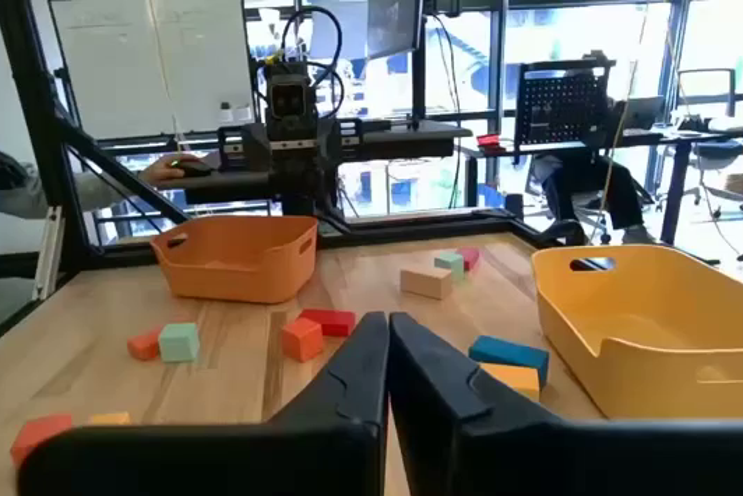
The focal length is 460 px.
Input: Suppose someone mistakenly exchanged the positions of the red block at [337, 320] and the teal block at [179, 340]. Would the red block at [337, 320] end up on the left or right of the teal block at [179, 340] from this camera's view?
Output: Left.
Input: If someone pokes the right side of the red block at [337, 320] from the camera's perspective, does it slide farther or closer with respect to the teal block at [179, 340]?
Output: Closer.
